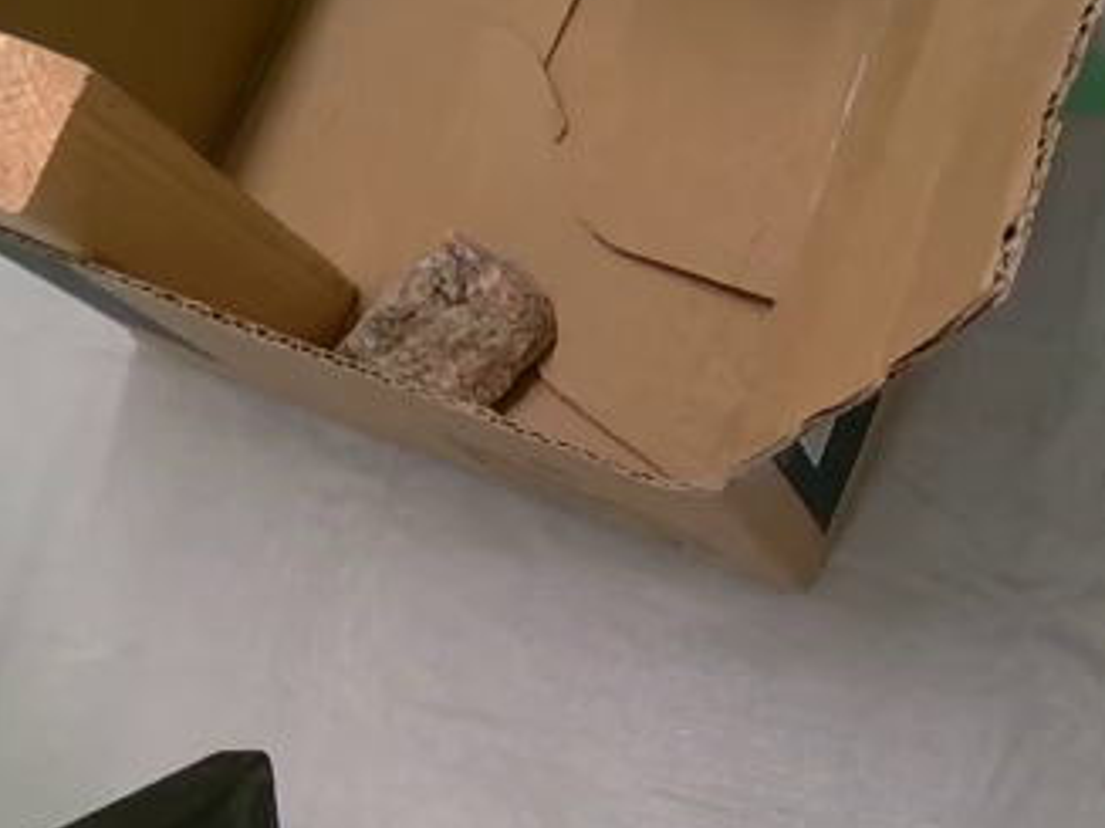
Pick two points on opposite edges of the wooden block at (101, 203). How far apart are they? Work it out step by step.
True size ≈ 3.5 cm
Endpoints: (82, 255), (137, 110)
Size in the image = √((137 - 82)² + (255 - 110)²) = 155 px
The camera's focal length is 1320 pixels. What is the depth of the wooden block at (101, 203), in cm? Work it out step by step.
Distance = focal length × true size / size in the image = 1320 × 3.5 / 155 = 29.8 cm
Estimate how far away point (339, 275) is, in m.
0.38
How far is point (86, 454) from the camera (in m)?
0.41
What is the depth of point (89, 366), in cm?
42.2
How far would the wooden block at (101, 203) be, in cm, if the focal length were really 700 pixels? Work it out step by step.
Distance = focal length × true size / size in the image = 700 × 3.5 / 155 = 15.8 cm
